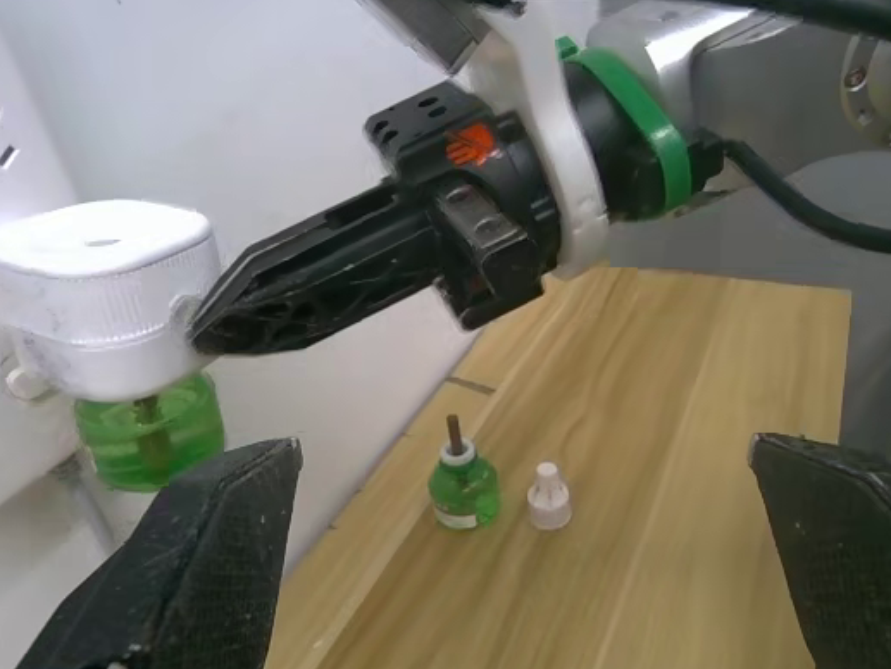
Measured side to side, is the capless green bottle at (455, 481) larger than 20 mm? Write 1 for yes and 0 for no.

1

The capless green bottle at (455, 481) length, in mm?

I'd put the capless green bottle at (455, 481) at 73 mm.

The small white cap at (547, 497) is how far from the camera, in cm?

42.2 cm, roughly.

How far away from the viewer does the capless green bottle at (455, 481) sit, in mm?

422 mm.

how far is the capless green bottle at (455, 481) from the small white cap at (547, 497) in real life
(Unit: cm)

My estimate is 5.7 cm.

